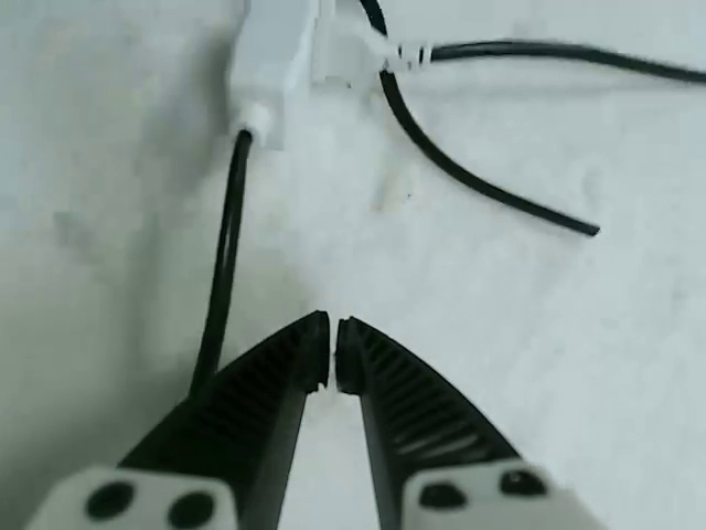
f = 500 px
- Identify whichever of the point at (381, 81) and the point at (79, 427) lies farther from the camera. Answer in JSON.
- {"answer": "point at (381, 81)"}
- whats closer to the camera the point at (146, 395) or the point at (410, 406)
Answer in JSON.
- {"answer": "point at (410, 406)"}
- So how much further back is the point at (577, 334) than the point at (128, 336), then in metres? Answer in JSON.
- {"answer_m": 0.024}
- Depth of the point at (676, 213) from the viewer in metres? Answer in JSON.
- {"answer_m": 0.192}
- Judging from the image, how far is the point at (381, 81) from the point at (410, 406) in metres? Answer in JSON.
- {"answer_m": 0.129}
